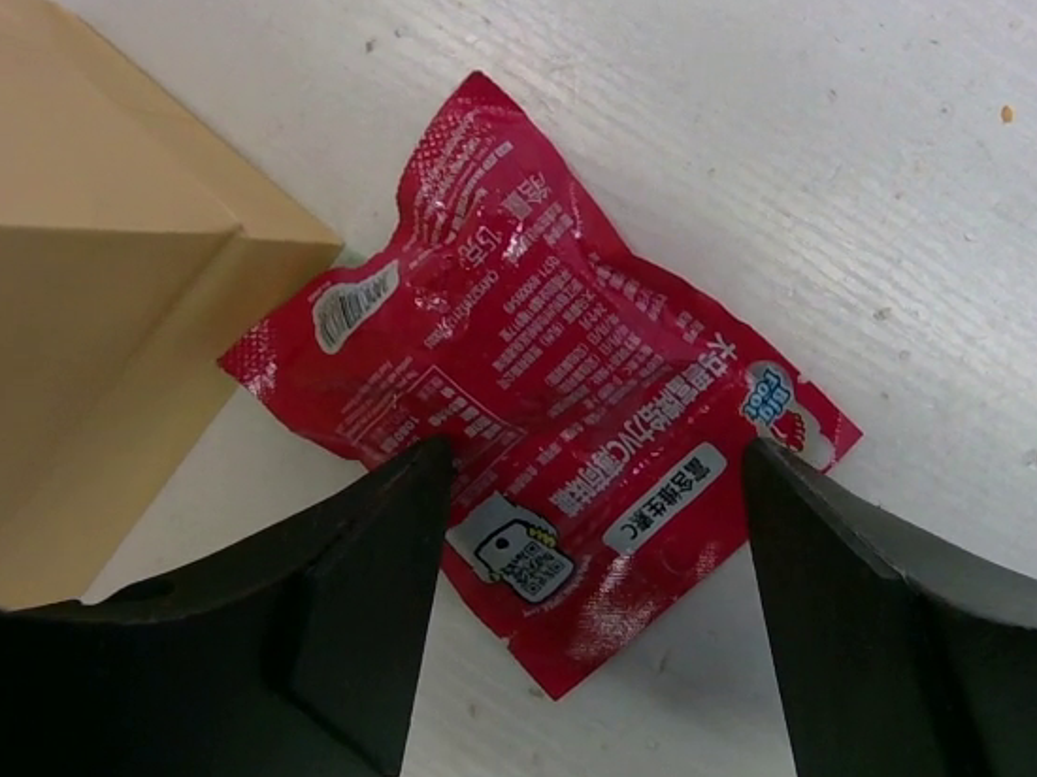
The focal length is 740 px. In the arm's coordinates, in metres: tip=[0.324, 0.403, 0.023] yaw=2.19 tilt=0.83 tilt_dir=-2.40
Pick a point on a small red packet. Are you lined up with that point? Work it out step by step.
Small red packet: at (540, 383)
Spot straight below the gripper: (594, 455)
Gap right in the image: about -0.009 m
Gap up in the image: about 0.015 m
Image right, in the arm's axes = (cos(yaw), sin(yaw)) = (cos(2.19), sin(2.19)) = (-0.580, 0.814)
Image up, in the arm's axes = (-sin(yaw), cos(yaw)) = (-0.814, -0.580)
Move = gap right * image right + gap up * image up = -0.009 * (-0.580, 0.814) + 0.015 * (-0.814, -0.580) = (-0.007, -0.016) m
New position = tip + move = (0.324, 0.403) + (-0.007, -0.016) = (0.317, 0.387) m
Distance to move = sqrt((-0.007)^2 + (-0.016)^2) = 0.017 m
Lined up (within 0.02 m)? 0.017 < 0.02, so yes
